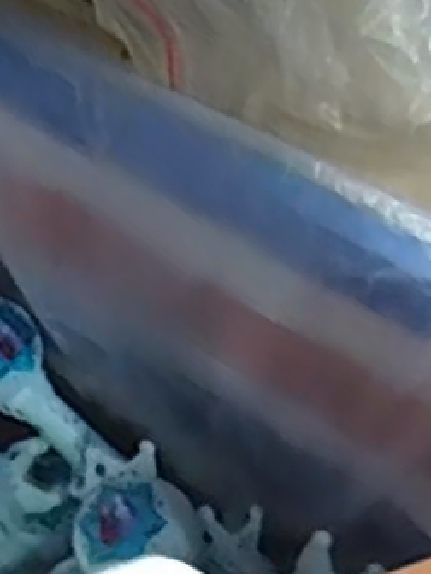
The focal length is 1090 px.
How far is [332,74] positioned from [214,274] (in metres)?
0.14

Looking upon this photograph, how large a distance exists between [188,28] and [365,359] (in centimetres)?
18.6

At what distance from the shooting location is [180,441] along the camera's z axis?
776 mm

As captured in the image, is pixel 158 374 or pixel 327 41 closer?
pixel 327 41

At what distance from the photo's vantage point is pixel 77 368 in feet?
2.61

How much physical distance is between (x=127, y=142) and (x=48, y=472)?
351mm

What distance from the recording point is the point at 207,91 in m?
0.56

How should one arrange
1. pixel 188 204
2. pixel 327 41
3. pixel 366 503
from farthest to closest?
pixel 366 503
pixel 188 204
pixel 327 41

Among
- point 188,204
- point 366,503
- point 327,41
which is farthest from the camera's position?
point 366,503

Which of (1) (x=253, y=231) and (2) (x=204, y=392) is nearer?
(1) (x=253, y=231)

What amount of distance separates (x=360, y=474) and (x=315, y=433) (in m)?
0.04

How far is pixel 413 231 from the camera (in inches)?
19.42

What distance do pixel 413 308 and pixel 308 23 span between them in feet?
0.45

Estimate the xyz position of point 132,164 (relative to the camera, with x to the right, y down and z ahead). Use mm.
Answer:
(-43, -63, 574)

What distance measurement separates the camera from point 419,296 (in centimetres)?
49.6

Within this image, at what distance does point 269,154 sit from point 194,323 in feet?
0.50

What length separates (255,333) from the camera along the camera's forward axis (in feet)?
2.01

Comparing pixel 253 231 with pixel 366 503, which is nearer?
pixel 253 231

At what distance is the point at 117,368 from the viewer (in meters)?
0.75

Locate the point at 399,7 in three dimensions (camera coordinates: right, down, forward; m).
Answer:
(0.084, -0.127, 0.504)

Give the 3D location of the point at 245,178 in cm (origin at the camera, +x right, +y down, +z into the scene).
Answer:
(1.5, -5.3, 53.7)

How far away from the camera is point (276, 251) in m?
0.55

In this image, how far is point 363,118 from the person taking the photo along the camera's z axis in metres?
0.52
